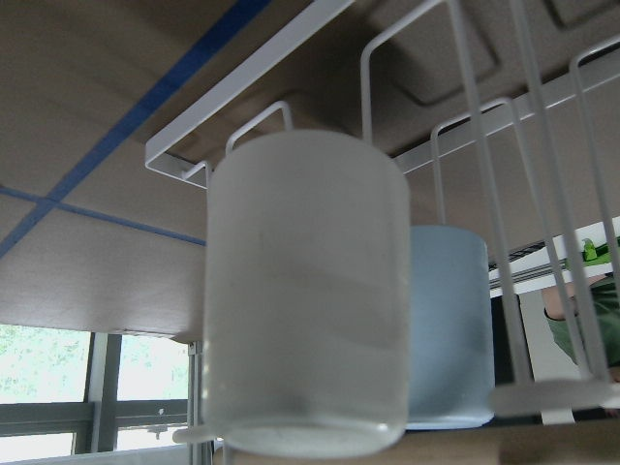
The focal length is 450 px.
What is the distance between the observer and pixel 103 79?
0.21 m

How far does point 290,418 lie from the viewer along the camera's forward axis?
10.6 cm

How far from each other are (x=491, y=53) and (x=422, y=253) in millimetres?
101

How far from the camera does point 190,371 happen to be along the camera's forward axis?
781 mm

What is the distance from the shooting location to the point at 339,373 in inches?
4.36

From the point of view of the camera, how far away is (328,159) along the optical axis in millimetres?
130

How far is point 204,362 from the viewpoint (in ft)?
0.43

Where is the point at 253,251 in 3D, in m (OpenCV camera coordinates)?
(-0.016, 0.006, 0.124)

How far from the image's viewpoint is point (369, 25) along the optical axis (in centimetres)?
19.2

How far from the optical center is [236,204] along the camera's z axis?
0.439ft

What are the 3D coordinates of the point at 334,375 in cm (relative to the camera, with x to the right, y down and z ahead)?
(0.6, 3.6, 11.0)

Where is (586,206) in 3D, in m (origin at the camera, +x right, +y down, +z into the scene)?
(0.242, -0.021, 0.393)

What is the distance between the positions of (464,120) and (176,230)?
0.782 feet

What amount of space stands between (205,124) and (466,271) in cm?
15.6

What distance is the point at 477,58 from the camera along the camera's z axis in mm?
215

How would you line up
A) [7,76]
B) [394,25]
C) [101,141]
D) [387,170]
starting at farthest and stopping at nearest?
1. [101,141]
2. [7,76]
3. [394,25]
4. [387,170]

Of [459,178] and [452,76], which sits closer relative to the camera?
[452,76]

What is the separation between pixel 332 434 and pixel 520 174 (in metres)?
0.28

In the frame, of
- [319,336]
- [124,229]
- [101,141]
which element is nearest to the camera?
[319,336]

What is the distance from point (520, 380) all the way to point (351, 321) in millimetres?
42

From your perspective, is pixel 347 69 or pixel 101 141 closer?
pixel 347 69

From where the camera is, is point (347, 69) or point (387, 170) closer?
point (387, 170)

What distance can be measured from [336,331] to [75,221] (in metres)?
0.30
